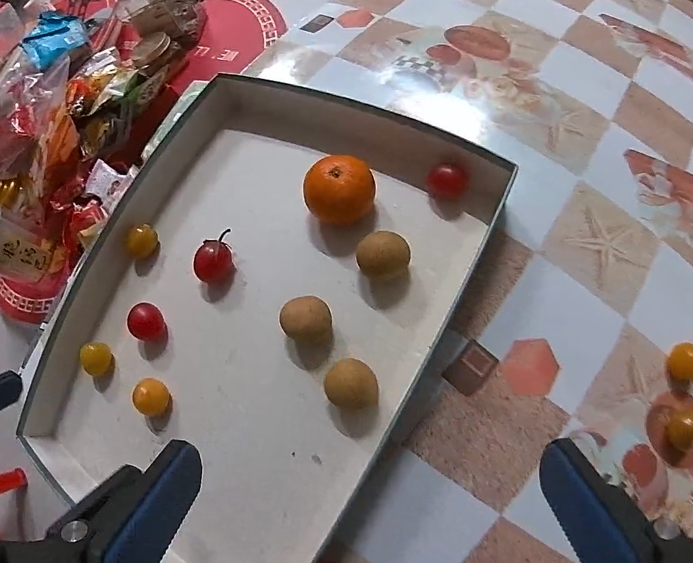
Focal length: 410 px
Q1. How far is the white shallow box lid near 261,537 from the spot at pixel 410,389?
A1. about 12 cm

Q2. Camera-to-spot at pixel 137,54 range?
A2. about 55 cm

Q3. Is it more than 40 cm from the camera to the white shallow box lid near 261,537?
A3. no

